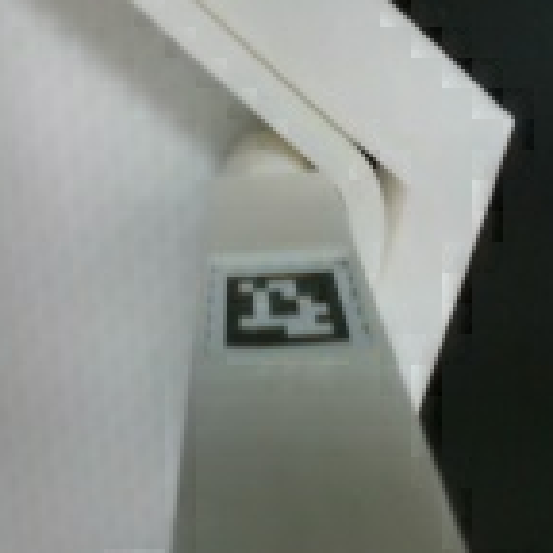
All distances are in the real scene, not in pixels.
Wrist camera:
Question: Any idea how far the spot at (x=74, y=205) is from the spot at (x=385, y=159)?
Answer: 91 millimeters

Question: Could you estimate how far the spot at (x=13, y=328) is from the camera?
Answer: 184 millimeters

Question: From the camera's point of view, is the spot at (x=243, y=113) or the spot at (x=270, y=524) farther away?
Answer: the spot at (x=243, y=113)

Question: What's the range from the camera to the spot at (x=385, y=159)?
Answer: 160 millimeters

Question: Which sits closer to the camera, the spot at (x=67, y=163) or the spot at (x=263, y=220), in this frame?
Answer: the spot at (x=263, y=220)

